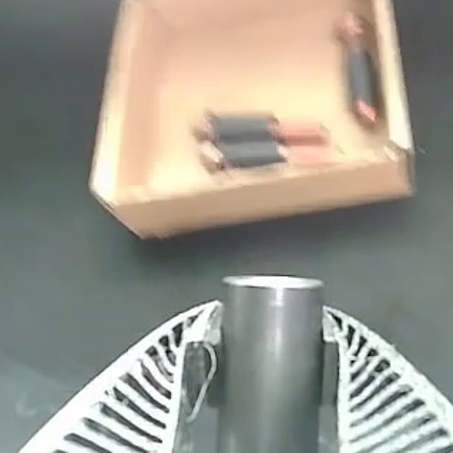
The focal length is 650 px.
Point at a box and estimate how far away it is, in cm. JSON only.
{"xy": [218, 47], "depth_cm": 43.4}
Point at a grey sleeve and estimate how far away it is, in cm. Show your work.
Location: (271, 388)
Edge pixels: (221, 380), (322, 384)
Span in the image = √((322 − 221)² + (384 − 380)²) = 101 px
Physical span ≈ 1.9 cm
Distance = focal length × physical span ÷ span in the image = 650 × 1.9 ÷ 101 = 12.2 cm
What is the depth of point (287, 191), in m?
0.33
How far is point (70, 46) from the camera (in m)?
0.49
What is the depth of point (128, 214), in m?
0.34
